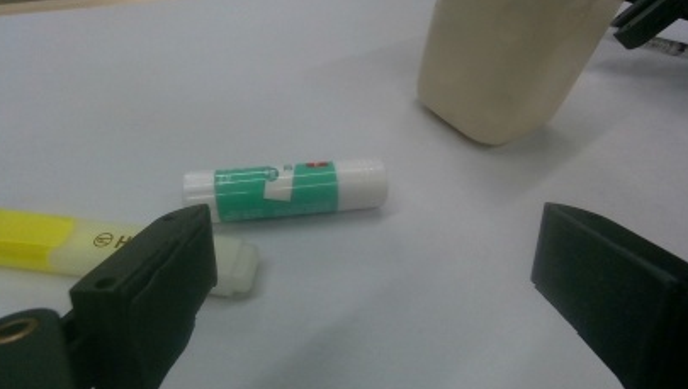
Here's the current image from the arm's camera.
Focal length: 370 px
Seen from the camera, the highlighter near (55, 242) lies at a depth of 6.0 inches.
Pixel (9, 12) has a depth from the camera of 13.9 inches.
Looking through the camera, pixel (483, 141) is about 9.3 inches away.
